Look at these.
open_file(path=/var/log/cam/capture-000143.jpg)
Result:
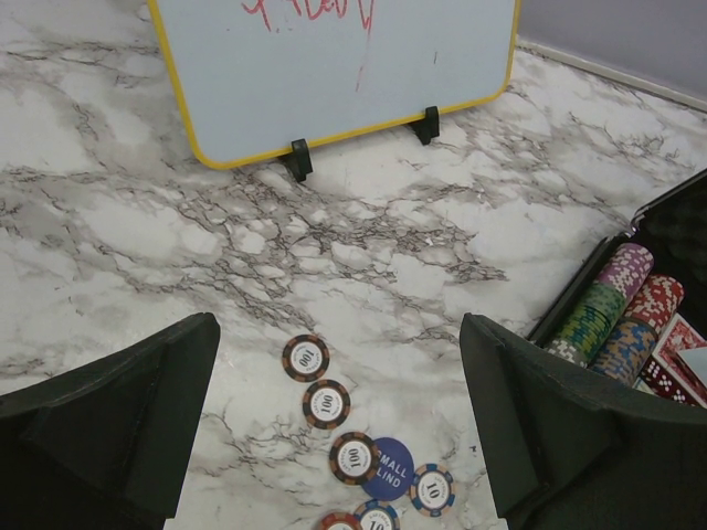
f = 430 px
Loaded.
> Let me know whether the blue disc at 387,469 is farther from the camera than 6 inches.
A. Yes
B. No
A
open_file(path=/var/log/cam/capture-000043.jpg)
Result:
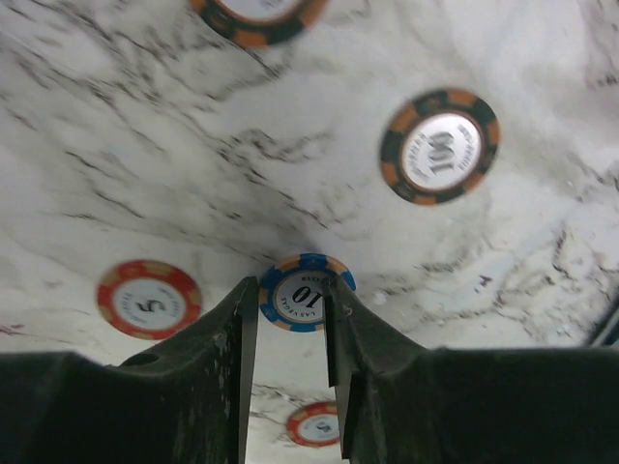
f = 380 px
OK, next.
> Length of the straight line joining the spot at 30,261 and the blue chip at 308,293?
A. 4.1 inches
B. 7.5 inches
A
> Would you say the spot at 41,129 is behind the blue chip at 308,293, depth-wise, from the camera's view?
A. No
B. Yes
A
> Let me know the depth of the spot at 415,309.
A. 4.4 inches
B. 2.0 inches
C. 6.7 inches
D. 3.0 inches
C
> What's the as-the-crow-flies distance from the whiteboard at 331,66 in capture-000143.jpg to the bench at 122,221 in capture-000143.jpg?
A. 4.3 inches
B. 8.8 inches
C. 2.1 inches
B
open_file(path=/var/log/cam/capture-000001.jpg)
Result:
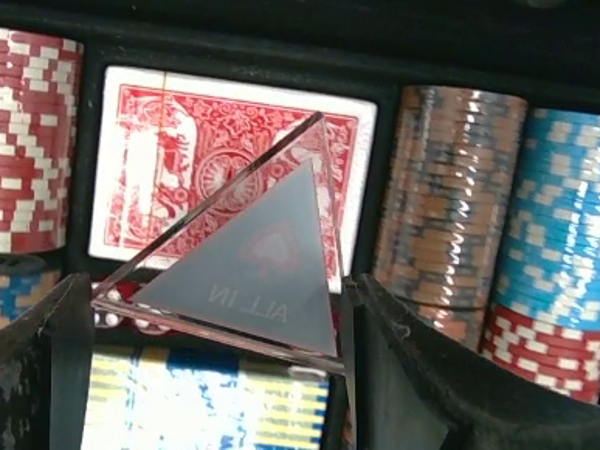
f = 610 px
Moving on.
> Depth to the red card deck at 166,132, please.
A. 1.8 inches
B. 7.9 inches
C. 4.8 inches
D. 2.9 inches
B
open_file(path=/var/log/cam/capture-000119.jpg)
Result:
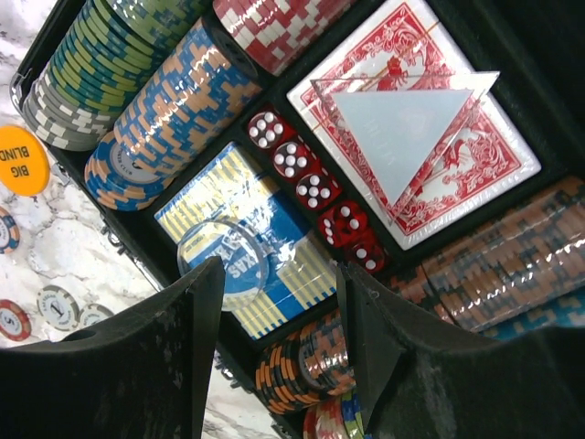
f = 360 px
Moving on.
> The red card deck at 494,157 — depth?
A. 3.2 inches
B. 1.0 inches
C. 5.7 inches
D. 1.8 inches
C
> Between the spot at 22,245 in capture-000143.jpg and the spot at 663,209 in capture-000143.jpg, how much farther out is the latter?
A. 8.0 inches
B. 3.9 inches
B
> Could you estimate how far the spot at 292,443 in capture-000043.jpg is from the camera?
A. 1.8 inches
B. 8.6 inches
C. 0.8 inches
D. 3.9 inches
B
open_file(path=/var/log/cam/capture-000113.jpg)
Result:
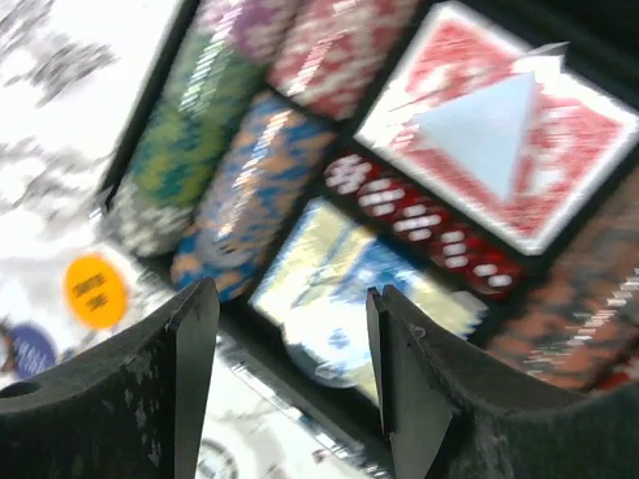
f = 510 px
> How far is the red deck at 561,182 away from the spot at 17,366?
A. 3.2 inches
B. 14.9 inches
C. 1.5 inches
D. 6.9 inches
B
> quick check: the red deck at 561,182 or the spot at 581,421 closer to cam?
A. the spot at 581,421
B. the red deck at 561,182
A
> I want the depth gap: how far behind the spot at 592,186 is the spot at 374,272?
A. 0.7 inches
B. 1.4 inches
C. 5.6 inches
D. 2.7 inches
B
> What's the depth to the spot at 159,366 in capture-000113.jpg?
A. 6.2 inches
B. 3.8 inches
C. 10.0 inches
B
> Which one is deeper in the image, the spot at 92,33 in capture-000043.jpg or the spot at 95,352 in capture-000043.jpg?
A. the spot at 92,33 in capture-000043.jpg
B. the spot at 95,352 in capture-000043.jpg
B
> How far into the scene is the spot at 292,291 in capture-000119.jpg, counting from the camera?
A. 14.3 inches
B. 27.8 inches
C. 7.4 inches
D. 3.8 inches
C
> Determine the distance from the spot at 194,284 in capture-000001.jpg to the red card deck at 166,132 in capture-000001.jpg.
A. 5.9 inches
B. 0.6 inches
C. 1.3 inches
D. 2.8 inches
D
